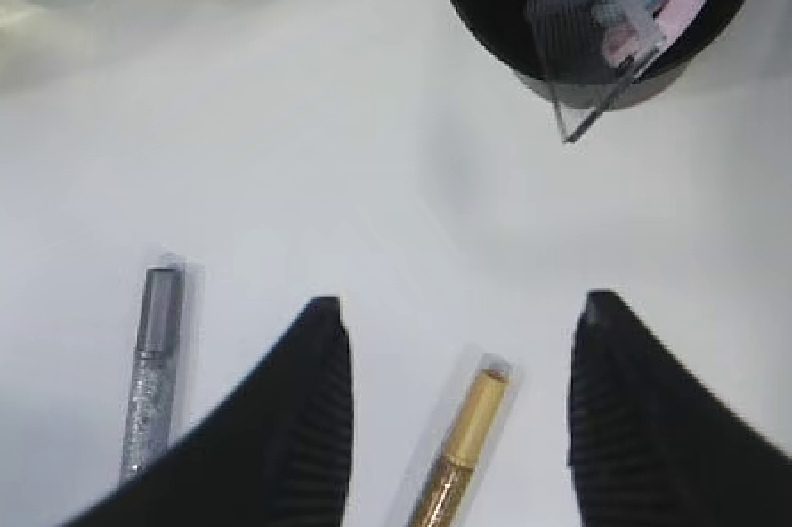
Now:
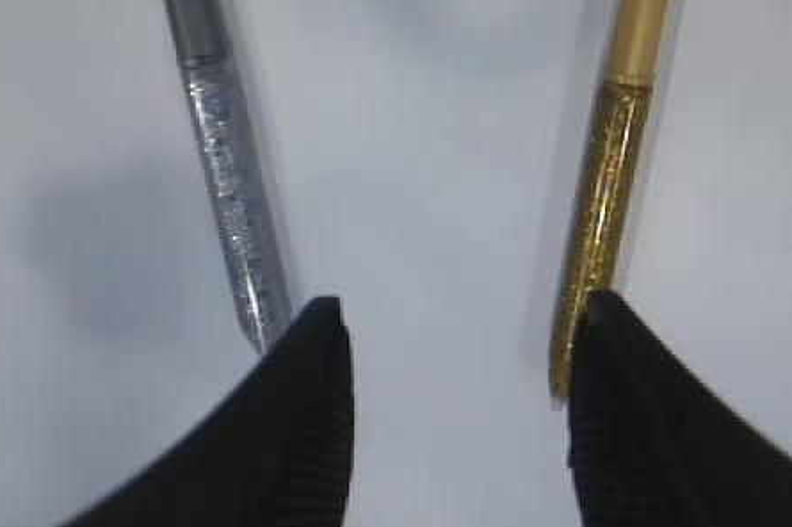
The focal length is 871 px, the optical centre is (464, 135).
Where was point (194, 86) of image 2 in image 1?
[141, 370]
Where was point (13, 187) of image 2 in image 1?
out of view
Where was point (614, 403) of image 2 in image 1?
on the gripper
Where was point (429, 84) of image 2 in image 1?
hidden
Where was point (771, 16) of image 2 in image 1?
[566, 441]
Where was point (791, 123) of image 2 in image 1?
[565, 525]
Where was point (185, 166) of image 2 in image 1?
[106, 427]
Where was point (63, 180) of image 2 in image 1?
[2, 410]
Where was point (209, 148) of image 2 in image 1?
[132, 422]
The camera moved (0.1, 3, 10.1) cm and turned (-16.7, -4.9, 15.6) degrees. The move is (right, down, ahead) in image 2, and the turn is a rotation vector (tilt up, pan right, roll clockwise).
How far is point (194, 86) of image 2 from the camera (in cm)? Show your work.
Match in image 1: (141, 370)
Lens distortion: small
Without the rotation = (141, 370) rotated by (16.7, 4.9, -15.6) degrees = (272, 173)
Shift in y = 173 − 86 = 87 px
Pixels from centre = 173 − 135 = 38 px
Depth = (focal length × move down − pixels from centre × move ahead) ÷ shift = (871 × 3 − 38 × 10.1) ÷ 87 = (2613 − 383.8) ÷ 87 = 2229.2 ÷ 87 = 25.6 cm
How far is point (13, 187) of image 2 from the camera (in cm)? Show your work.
Match in image 1: out of view, so can't triangulate
Estimated depth ≈ 29.5 cm
